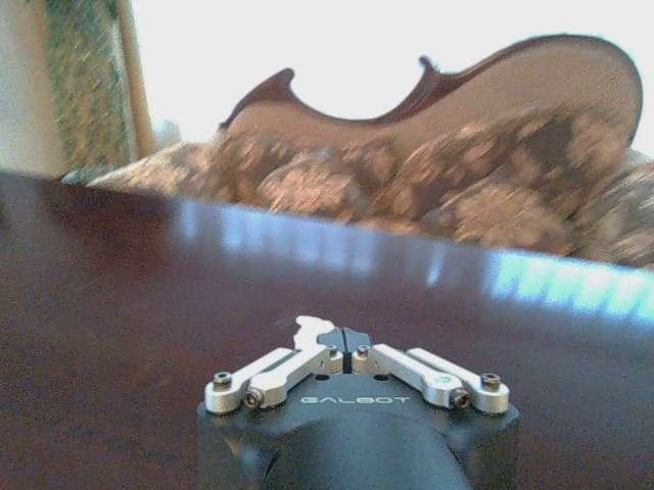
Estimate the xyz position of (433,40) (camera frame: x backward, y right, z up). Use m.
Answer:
(-1.534, 0.426, 0.805)

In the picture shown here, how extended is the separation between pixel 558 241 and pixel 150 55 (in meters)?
2.447

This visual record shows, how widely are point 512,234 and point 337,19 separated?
112.8cm

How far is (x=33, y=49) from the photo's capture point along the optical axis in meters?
1.675

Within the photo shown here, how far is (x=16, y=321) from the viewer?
13.45 inches

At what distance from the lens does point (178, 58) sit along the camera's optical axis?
234.6 cm

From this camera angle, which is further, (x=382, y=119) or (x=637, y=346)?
(x=382, y=119)

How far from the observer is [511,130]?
133.6 cm

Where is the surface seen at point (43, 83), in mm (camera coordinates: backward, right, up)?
(-1734, -1230, 726)

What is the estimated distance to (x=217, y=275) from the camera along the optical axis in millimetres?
426

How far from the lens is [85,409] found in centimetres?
26.8

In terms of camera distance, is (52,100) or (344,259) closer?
(344,259)

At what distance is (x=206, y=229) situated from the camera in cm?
52.2

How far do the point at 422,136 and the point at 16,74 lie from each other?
69.83 inches

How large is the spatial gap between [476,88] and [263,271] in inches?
55.14

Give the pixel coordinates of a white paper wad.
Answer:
[309, 329]

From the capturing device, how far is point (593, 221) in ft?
4.105

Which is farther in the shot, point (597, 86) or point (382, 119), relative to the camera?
point (382, 119)
